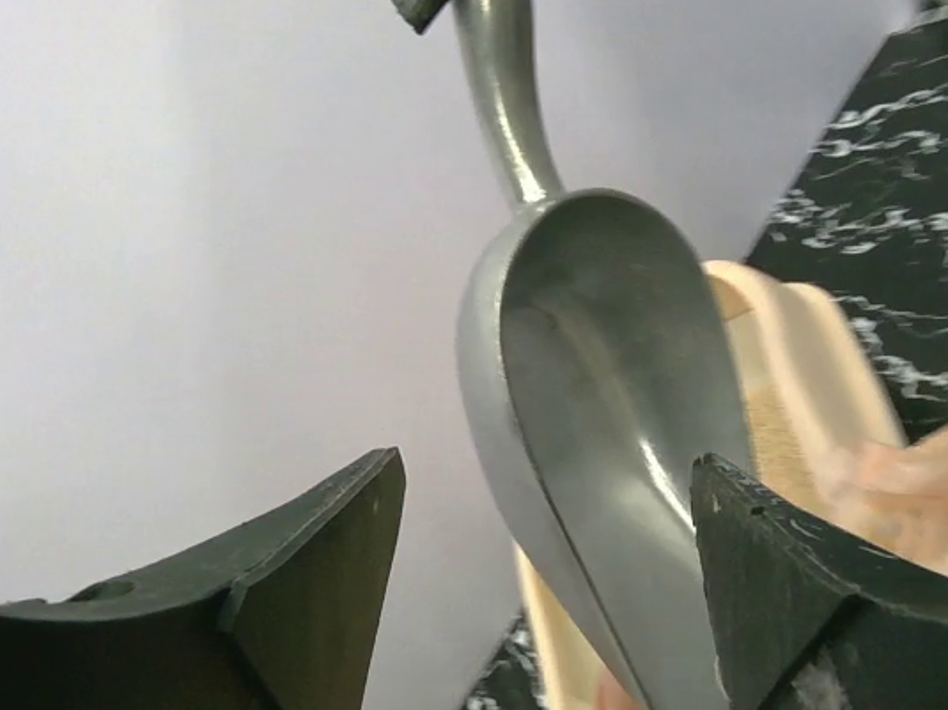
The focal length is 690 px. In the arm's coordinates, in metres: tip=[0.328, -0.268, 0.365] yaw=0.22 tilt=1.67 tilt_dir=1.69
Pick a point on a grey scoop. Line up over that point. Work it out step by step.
Grey scoop: pixel (596, 356)
Spot straight below the gripper: (544, 469)
Offset right in the image ≈ -0.004 m
Offset up in the image ≈ 0.061 m
Image right, in the arm's axes = (cos(yaw), sin(yaw)) = (cos(0.22), sin(0.22)) = (0.976, 0.218)
Image up, in the arm's axes = (-sin(yaw), cos(yaw)) = (-0.218, 0.976)
Move = offset right * image right + offset up * image up = -0.004 * (0.976, 0.218) + 0.061 * (-0.218, 0.976) = (-0.017, 0.059) m
Goal = tip + move = (0.328, -0.268) + (-0.017, 0.059) = (0.311, -0.209) m
Distance to move = sqrt((-0.017)^2 + 0.059^2) = 0.061 m
Already lined up (within 0.02 m)? 0.061 >= 0.02, so no
